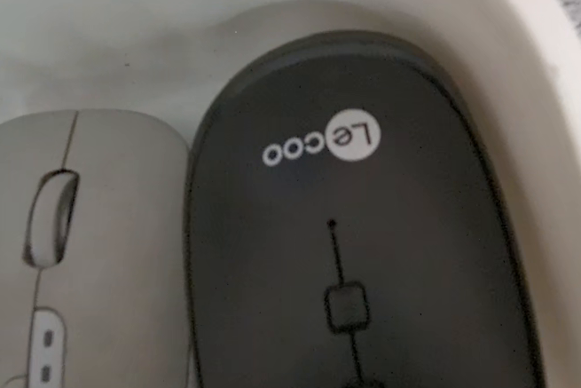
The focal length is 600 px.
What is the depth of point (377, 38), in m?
0.11
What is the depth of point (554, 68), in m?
0.08
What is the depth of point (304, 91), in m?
0.10
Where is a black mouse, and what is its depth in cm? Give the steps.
Location: (369, 366)
Edges: (194, 353), (526, 295)
Apparent size = sqrt((526 - 194)^2 + (353 - 295)^2) = 337 px
Physical size ≈ 5.5 cm
Depth = focal length * physical size / apparent size = 600 * 5.5 / 337 = 9.8 cm
